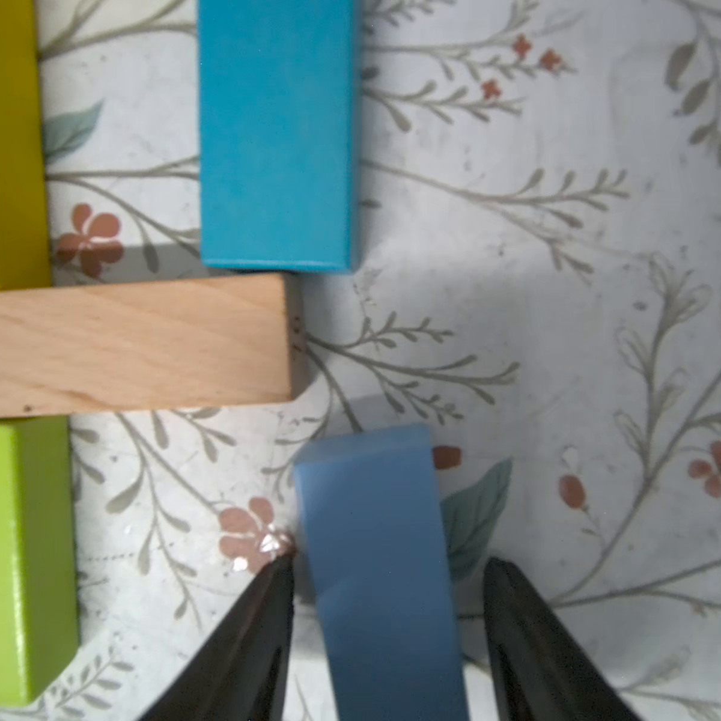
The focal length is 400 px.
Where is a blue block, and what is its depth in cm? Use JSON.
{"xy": [276, 48], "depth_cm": 7.5}
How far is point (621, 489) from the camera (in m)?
0.10
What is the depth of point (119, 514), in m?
0.10
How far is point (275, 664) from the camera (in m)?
0.07
